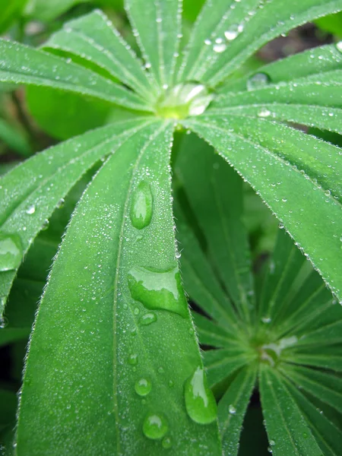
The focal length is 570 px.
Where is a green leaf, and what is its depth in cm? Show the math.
Position in the image: (221, 214)
Edge pixels: (192, 135), (250, 318)
Apparent size = √((250 - 192)² + (318 - 135)²) = 192 px
Physical size ≈ 3.9 cm
Depth = focal length · physical size / apparent size = 570 · 3.9 / 192 = 11.6 cm
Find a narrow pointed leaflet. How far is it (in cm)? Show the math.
Position in the image: (118, 324)
Edge pixels: (107, 454), (137, 132)
Apparent size = √((137 - 107)² + (454 - 132)²) = 323 px
Physical size ≈ 4.3 cm
Depth = focal length · physical size / apparent size = 570 · 4.3 / 323 = 7.6 cm
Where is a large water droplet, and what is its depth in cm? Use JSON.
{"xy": [200, 398], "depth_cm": 7.4}
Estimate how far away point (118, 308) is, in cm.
7.8
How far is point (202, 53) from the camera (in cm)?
10.5
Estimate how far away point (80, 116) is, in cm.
14.4
